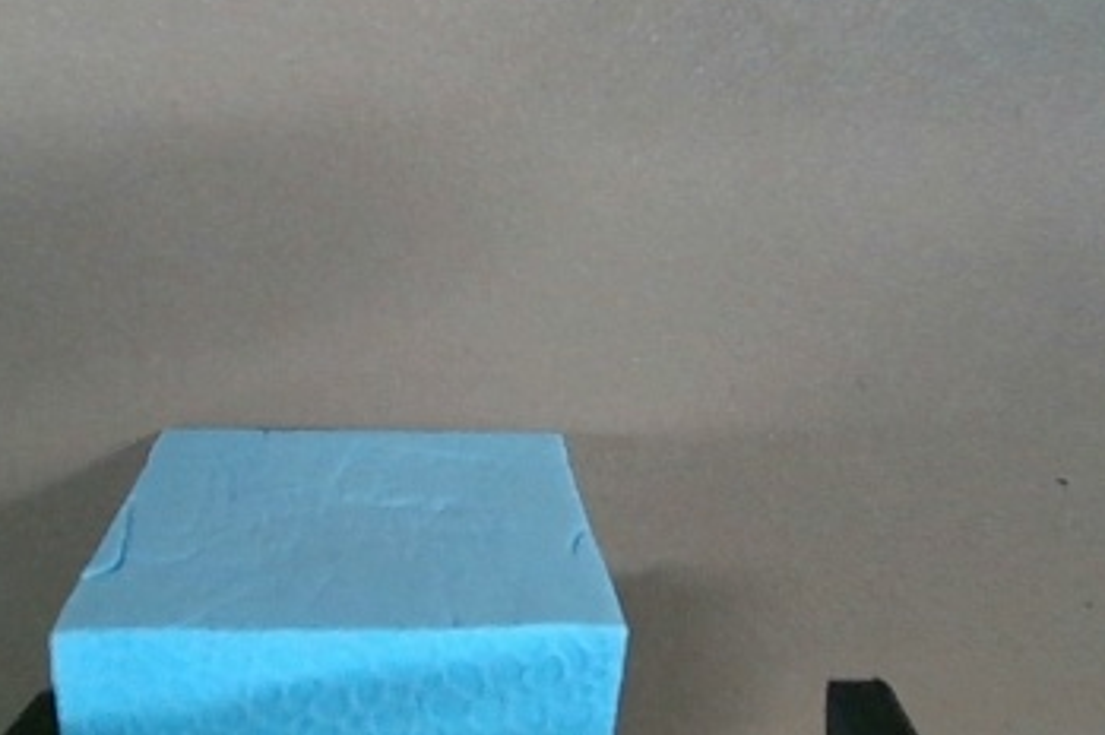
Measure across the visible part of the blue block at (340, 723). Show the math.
Actual size ≈ 5.6 cm
Edges: (61, 723), (612, 723)
Size in the image = 612 − 61 = 551 px
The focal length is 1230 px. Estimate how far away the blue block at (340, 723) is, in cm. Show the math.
Depth = focal length × actual size ÷ size in the image = 1230 × 5.6 ÷ 551 = 12.5 cm
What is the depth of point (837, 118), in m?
0.179
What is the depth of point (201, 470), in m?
0.161
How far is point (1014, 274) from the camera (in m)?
0.187
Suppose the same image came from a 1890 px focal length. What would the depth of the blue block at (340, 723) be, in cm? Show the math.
Depth = focal length × actual size ÷ size in the image = 1890 × 5.6 ÷ 551 = 19.2 cm
